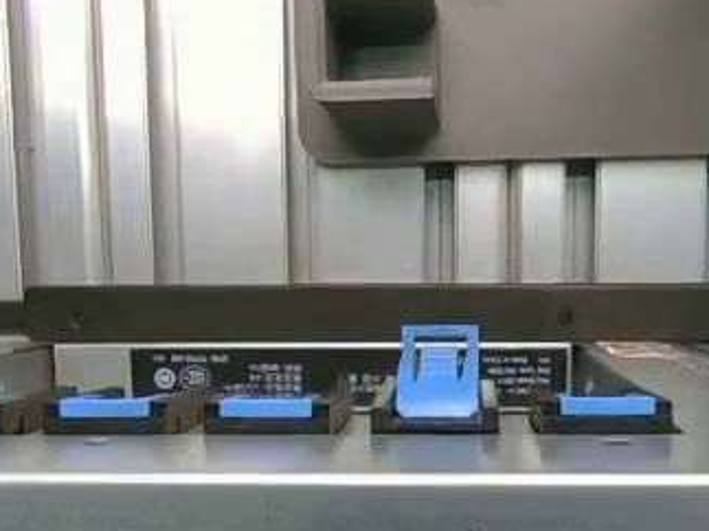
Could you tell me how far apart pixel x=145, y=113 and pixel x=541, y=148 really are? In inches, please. 4.5 in
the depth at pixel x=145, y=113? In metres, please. I'd estimate 0.264 m.
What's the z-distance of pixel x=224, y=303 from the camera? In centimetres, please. Its depth is about 24.9 cm.
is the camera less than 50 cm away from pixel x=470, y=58 Yes.
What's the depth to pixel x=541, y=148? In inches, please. I'd estimate 9.6 in.
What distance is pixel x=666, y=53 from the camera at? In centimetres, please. 24.0 cm from the camera.
